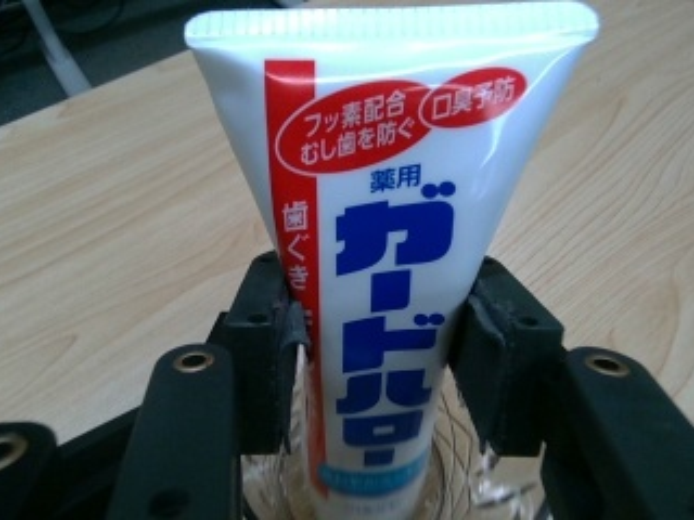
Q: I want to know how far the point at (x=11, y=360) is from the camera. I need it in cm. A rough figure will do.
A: approx. 21 centimetres
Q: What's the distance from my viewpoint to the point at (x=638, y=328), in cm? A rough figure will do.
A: approx. 23 centimetres
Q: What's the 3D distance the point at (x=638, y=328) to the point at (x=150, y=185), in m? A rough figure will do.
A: approx. 0.27 metres
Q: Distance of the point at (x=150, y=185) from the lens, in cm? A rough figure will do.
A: approx. 27 centimetres
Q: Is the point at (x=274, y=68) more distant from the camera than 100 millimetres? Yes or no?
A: no
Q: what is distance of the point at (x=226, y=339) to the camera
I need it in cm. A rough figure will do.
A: approx. 7 centimetres
